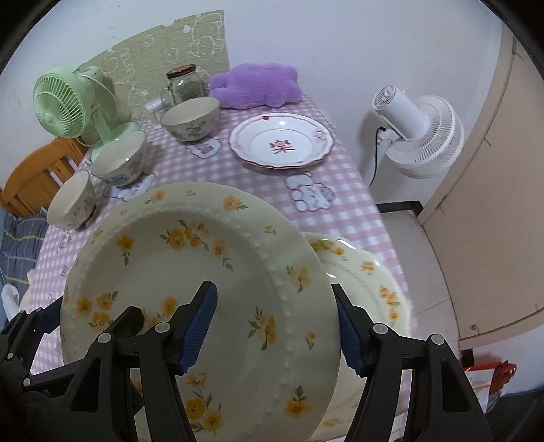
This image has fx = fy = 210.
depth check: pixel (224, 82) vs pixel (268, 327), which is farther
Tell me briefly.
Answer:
Between pixel (224, 82) and pixel (268, 327), the more distant from the lens is pixel (224, 82).
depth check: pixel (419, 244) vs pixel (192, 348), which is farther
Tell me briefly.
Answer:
Between pixel (419, 244) and pixel (192, 348), the more distant from the lens is pixel (419, 244).
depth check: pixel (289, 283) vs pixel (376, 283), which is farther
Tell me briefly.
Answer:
Between pixel (289, 283) and pixel (376, 283), the more distant from the lens is pixel (376, 283).
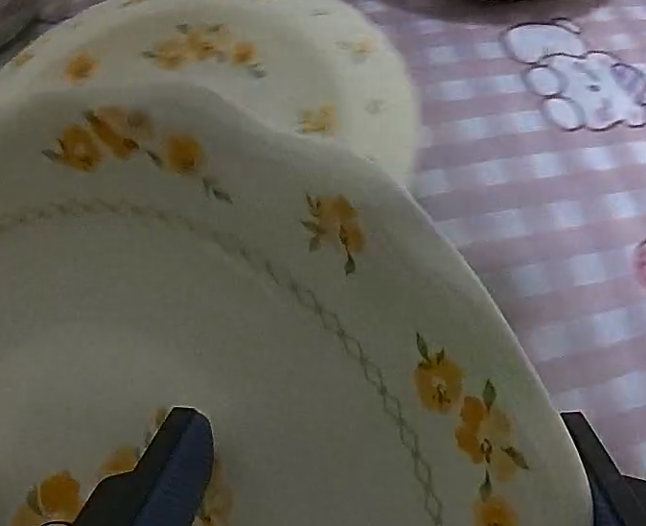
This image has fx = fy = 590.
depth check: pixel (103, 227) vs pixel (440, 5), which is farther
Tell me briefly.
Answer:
Between pixel (103, 227) and pixel (440, 5), the more distant from the lens is pixel (440, 5).
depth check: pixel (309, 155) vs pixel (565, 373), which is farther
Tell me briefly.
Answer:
Between pixel (309, 155) and pixel (565, 373), the more distant from the lens is pixel (565, 373).
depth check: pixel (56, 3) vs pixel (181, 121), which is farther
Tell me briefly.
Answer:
Between pixel (56, 3) and pixel (181, 121), the more distant from the lens is pixel (56, 3).
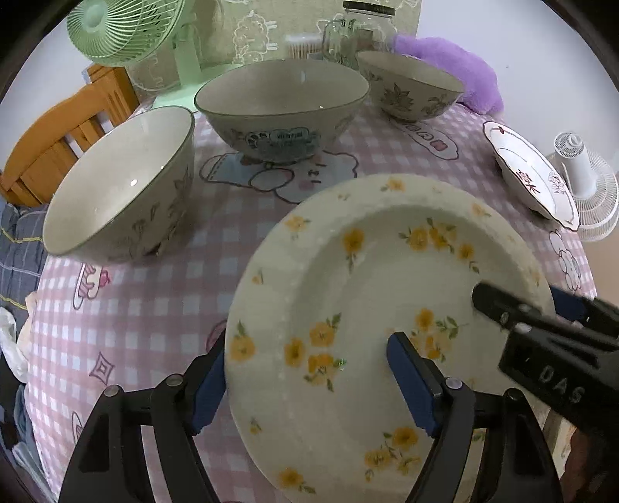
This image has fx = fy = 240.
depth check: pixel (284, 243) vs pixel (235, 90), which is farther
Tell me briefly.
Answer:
Between pixel (284, 243) and pixel (235, 90), the more distant from the lens is pixel (235, 90).
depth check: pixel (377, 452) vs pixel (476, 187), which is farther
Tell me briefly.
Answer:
Between pixel (377, 452) and pixel (476, 187), the more distant from the lens is pixel (476, 187).
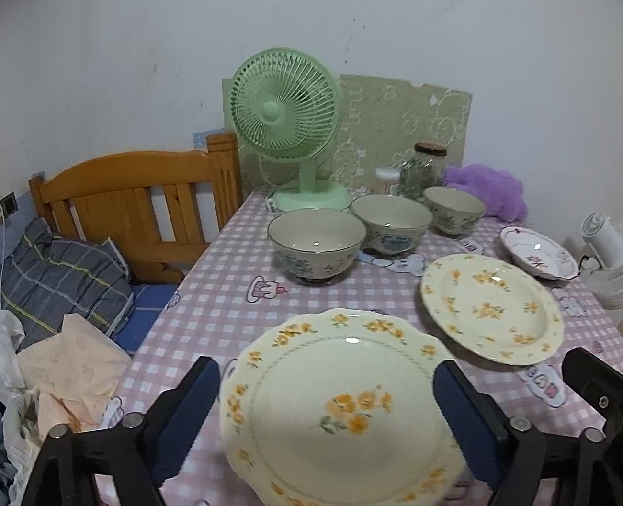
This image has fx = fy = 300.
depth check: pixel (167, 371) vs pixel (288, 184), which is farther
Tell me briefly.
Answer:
Between pixel (167, 371) and pixel (288, 184), the more distant from the lens is pixel (288, 184).
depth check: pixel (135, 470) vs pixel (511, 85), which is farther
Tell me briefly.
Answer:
Between pixel (135, 470) and pixel (511, 85), the more distant from the lens is pixel (511, 85).
